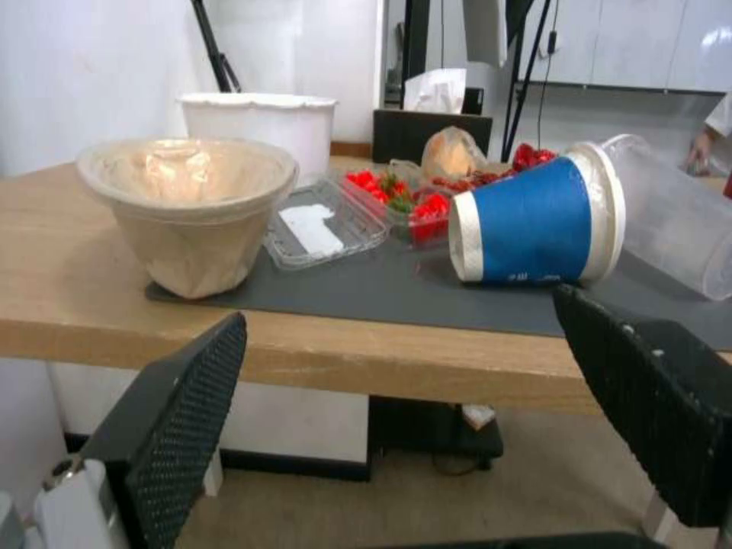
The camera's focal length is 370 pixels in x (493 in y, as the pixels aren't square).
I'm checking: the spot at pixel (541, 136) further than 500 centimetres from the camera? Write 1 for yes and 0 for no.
0
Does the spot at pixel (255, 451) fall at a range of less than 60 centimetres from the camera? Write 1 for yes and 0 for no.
0
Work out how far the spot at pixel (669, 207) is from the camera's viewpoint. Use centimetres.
31.2 centimetres, roughly.
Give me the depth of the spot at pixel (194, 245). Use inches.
I'd estimate 8.6 inches.
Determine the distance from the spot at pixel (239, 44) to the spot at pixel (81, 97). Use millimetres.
They're about 370 millimetres apart.
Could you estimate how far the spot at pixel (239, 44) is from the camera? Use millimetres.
749 millimetres, roughly.
